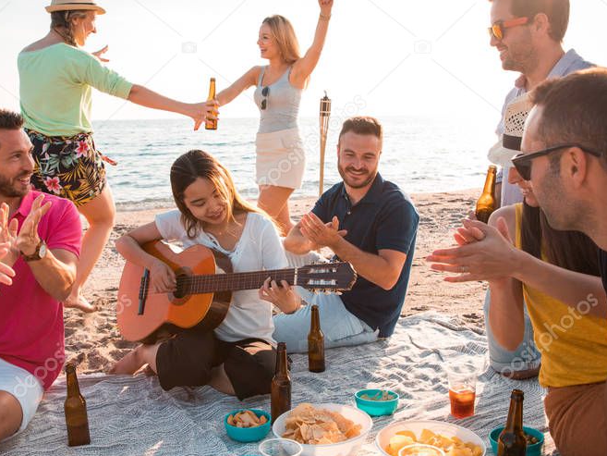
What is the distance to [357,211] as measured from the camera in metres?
4.57

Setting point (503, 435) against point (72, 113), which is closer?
point (503, 435)

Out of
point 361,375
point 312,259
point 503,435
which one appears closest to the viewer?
point 503,435

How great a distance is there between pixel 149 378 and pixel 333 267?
62.7 inches

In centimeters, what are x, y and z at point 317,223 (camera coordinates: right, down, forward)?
(8, -3, 396)

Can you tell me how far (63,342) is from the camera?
12.6 ft

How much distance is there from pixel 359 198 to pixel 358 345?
113 cm

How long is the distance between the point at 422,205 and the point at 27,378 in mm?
9931

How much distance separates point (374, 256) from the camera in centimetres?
423

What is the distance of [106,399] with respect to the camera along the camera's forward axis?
3994mm

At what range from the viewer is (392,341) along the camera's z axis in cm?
490

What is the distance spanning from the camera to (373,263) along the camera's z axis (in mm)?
4189

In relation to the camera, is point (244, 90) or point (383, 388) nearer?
point (383, 388)

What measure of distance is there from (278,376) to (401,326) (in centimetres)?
198

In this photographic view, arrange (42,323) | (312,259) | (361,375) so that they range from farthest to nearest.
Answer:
1. (312,259)
2. (361,375)
3. (42,323)

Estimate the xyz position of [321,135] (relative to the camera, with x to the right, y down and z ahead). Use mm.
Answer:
(193, -997, 6723)

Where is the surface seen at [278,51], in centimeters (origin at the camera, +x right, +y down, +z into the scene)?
(-25, -172, 603)

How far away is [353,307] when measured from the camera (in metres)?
4.77

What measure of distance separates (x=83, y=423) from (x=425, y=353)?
2.44 metres

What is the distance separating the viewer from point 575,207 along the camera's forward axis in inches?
86.3

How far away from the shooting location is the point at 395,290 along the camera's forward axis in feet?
15.5

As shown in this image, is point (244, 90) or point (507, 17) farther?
point (244, 90)

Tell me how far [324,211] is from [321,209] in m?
0.04
